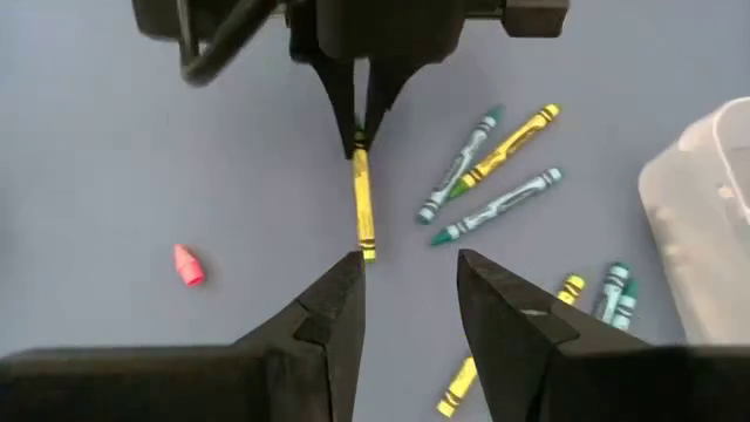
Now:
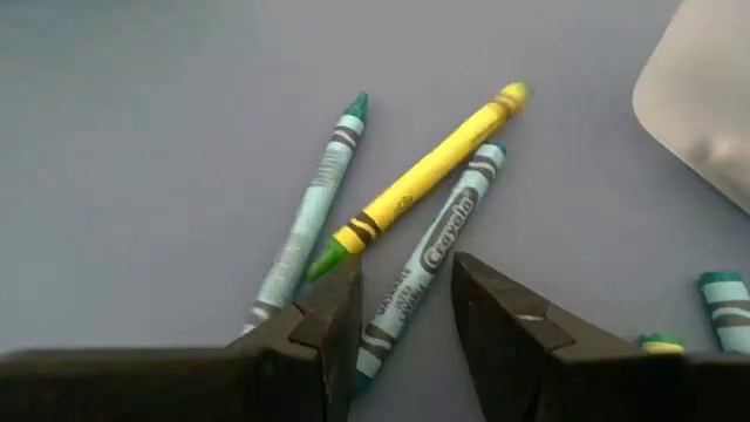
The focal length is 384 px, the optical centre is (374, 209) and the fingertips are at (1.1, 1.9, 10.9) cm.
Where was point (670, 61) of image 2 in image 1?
[663, 171]
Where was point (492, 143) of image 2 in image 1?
[557, 169]
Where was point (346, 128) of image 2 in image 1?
[487, 123]
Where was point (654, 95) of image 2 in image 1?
[648, 184]
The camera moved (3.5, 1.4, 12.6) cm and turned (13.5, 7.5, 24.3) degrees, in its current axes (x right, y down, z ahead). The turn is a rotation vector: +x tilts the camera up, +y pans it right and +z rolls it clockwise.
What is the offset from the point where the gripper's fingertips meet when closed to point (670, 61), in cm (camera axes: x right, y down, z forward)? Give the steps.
Same point in image 1: (663, 171)
Lens distortion: small
Corrected for the turn = (663, 171) rotated by (-13.5, -7.5, -24.3) degrees = (567, 165)
Shift in y = 165 - 61 = 104 px
Pixels from centre = 165 - 209 = -44 px
Depth = (focal length · move down - pixels from centre · move ahead) / shift = (384 · 1.4 - (-44) · 12.6) / 104 = (537.6 - (-554.4)) / 104 = 1092 / 104 = 10.5 cm
Right of the camera = (x - centre x) · depth / focal length = (670 - 374) · 10.5 / 384 = 8.1 cm
Down from the camera = (y - centre y) · depth / focal length = (61 - 209) · 10.5 / 384 = -4.0 cm
From the fingertips = (right, down, depth) - fingertips = (8.1, -4.0, 10.5) - (1.1, 1.9, 10.9) = (7.0, -5.9, -0.4) cm
If I closed now, would that point be between the fingertips? no
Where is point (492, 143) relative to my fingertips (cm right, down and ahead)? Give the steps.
Same point in image 1: (557, 169)
Lens distortion: small
Corrected for the turn = (557, 169) rotated by (-13.5, -7.5, -24.3) degrees = (485, 200)
Shift in y = 200 - 143 = 57 px
Pixels from centre = 200 - 209 = -9 px
Depth = (focal length · move down - pixels from centre · move ahead) / shift = (384 · 1.4 - (-9) · 12.6) / 57 = (537.6 - (-113.4)) / 57 = 651 / 57 = 11.4 cm
Right of the camera = (x - centre x) · depth / focal length = (492 - 374) · 11.4 / 384 = 3.5 cm
Down from the camera = (y - centre y) · depth / focal length = (143 - 209) · 11.4 / 384 = -2.0 cm
From the fingertips = (right, down, depth) - fingertips = (3.5, -2.0, 11.4) - (1.1, 1.9, 10.9) = (2.4, -3.9, 0.5) cm
If I closed now, would that point be between the fingertips? no
